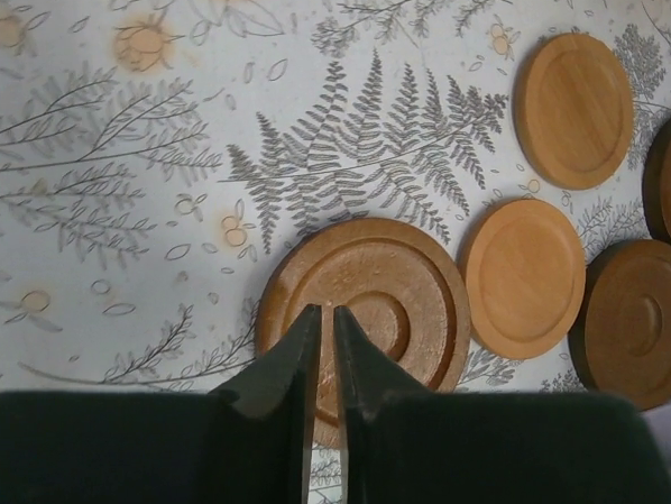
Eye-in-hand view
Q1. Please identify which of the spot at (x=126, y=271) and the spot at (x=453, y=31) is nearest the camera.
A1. the spot at (x=126, y=271)

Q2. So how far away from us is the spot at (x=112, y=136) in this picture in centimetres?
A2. 17 cm

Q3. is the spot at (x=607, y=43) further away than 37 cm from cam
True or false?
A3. false

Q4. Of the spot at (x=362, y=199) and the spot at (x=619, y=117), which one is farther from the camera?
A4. the spot at (x=619, y=117)

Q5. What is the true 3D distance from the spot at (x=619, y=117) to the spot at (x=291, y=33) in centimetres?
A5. 21 cm

